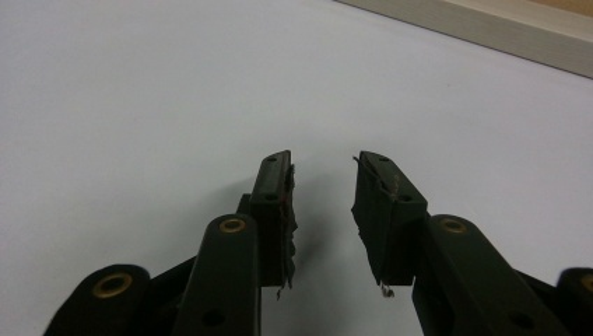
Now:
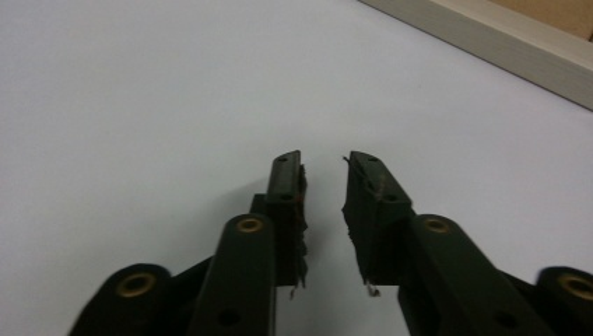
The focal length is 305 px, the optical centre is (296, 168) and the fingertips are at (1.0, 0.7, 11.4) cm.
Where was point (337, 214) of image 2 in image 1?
[346, 214]
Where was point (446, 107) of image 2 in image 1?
[467, 107]
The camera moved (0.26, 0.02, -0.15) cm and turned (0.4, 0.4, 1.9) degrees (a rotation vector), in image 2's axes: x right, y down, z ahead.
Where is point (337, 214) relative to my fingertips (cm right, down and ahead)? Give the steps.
Same point in image 1: (346, 214)
Lens distortion: small
Without the rotation = (346, 214) rotated by (-0.4, -0.4, -1.9) degrees = (345, 214)
Disparity in x = 345 - 337 = 8 px, too small to triangulate
Depth ≈ 13.1 cm
Right of the camera = (x - centre x) × depth / focal length = (337 - 296) × 13.1 / 305 = 1.8 cm
Down from the camera = (y - centre y) × depth / focal length = (214 - 168) × 13.1 / 305 = 2.0 cm
From the fingertips = (right, down, depth) - fingertips = (1.8, 2.0, 13.1) - (1.0, 0.7, 11.4) = (0.8, 1.3, 1.7) cm
Between the fingers? maybe
